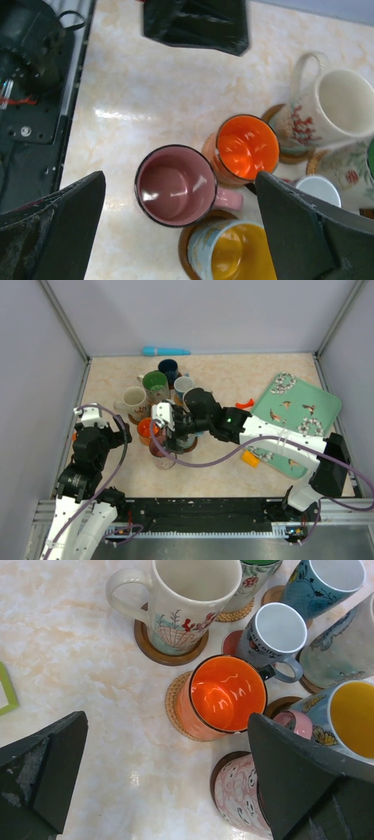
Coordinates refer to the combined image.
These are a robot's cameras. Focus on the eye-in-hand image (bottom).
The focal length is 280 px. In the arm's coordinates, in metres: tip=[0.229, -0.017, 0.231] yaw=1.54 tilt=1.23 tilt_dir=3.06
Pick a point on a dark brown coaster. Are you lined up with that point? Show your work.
Dark brown coaster: at (148, 652)
Going straight down, the gripper lands at: (138, 760)
Gap right in the image ≈ 0.009 m
Gap up in the image ≈ 0.144 m
Image right, in the arm's axes = (cos(yaw), sin(yaw)) = (cos(1.54), sin(1.54)) = (0.031, 1.000)
Image up, in the arm's axes = (-sin(yaw), cos(yaw)) = (-1.000, 0.031)
Move = gap right * image right + gap up * image up = 0.009 * (0.031, 1.000) + 0.144 * (-1.000, 0.031) = (-0.144, 0.013) m
Target = tip + move = (0.229, -0.017) + (-0.144, 0.013) = (0.085, -0.004) m
Distance to move = sqrt((-0.144)^2 + 0.013^2) = 0.145 m
Lined up (within 0.02 m)? 0.145 >= 0.02, so no
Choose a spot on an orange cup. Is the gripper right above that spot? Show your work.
Orange cup: at (224, 694)
Going straight down, the gripper lands at: (138, 760)
Gap right in the image ≈ 0.110 m
Gap up in the image ≈ 0.086 m
Image right, in the arm's axes = (cos(yaw), sin(yaw)) = (cos(1.54), sin(1.54)) = (0.031, 1.000)
Image up, in the arm's axes = (-sin(yaw), cos(yaw)) = (-1.000, 0.031)
Move = gap right * image right + gap up * image up = 0.110 * (0.031, 1.000) + 0.086 * (-1.000, 0.031) = (-0.083, 0.113) m
Target = tip + move = (0.229, -0.017) + (-0.083, 0.113) = (0.146, 0.096) m
Distance to move = sqrt((-0.083)^2 + 0.113^2) = 0.140 m
Lined up (within 0.02 m)? 0.140 >= 0.02, so no
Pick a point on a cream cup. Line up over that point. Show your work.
Cream cup: at (187, 586)
Going straight down, the gripper lands at: (138, 760)
Gap right in the image ≈ 0.049 m
Gap up in the image ≈ 0.206 m
Image right, in the arm's axes = (cos(yaw), sin(yaw)) = (cos(1.54), sin(1.54)) = (0.031, 1.000)
Image up, in the arm's axes = (-sin(yaw), cos(yaw)) = (-1.000, 0.031)
Move = gap right * image right + gap up * image up = 0.049 * (0.031, 1.000) + 0.206 * (-1.000, 0.031) = (-0.204, 0.055) m
Target = tip + move = (0.229, -0.017) + (-0.204, 0.055) = (0.025, 0.038) m
Distance to move = sqrt((-0.204)^2 + 0.055^2) = 0.211 m
Lined up already (within 0.02 m)? 0.211 >= 0.02, so no
